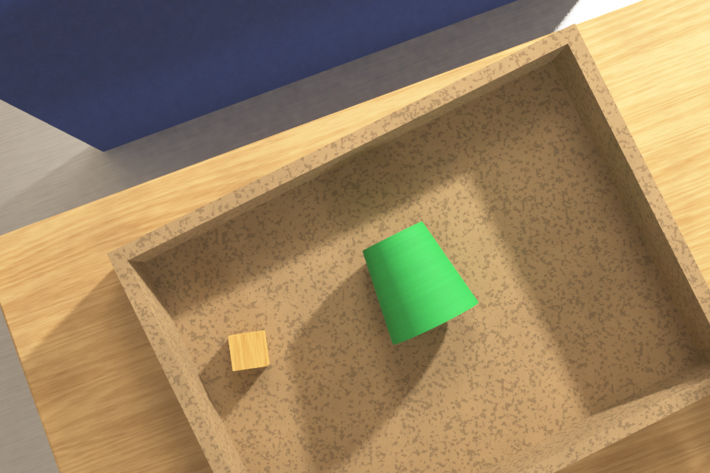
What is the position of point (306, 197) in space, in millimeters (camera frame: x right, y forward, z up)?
(-40, 942, 32)

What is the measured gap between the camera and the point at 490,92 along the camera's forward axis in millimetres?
946

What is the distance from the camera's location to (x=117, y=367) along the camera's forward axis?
37.00 inches

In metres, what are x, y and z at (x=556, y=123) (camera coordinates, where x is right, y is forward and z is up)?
(0.167, 0.945, 0.094)

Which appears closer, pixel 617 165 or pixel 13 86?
pixel 617 165

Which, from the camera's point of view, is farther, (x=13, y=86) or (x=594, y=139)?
(x=13, y=86)

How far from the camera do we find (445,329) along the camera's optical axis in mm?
939

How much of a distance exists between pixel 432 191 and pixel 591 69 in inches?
6.44

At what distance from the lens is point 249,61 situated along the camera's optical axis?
4.930 feet

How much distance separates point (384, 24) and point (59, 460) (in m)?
0.848

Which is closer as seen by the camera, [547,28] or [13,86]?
[13,86]

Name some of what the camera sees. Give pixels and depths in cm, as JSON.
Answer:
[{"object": "cup", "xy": [416, 283], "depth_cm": 87.0}]

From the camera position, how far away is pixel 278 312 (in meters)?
0.939

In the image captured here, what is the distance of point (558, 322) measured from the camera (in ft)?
3.081

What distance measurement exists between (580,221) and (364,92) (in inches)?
33.81

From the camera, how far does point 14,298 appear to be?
3.090 ft

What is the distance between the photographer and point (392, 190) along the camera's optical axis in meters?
0.943

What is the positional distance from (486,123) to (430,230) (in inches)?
3.96
